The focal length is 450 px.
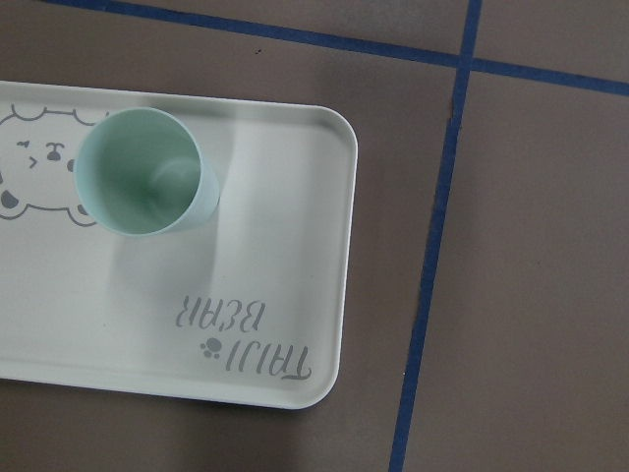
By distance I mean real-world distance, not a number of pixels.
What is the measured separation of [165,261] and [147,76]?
0.475 feet

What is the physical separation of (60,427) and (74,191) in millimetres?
179

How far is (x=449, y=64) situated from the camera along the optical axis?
34.9 centimetres

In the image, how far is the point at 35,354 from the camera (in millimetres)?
342

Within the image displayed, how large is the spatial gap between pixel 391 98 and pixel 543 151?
121 mm

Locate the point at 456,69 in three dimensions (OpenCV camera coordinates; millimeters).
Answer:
(108, -127, 349)

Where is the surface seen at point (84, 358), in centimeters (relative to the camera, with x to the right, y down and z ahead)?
(-17.4, 9.3, 34.2)

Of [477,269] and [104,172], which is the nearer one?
[104,172]

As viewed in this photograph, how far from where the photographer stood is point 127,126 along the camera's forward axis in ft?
0.95

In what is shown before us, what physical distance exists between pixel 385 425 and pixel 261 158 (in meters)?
0.22

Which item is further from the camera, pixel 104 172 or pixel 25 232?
pixel 25 232

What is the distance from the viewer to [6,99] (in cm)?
35.3

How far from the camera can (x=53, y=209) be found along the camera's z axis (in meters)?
0.35

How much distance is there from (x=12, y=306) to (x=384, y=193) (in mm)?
296

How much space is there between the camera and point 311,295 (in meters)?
0.34

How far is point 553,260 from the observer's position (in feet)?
1.11

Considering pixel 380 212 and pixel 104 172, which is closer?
pixel 104 172

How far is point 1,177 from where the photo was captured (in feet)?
1.15

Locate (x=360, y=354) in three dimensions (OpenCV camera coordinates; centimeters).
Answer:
(3.3, 8.9, 33.8)

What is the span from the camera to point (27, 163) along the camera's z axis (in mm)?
351

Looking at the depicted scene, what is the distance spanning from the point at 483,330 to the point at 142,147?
280 mm
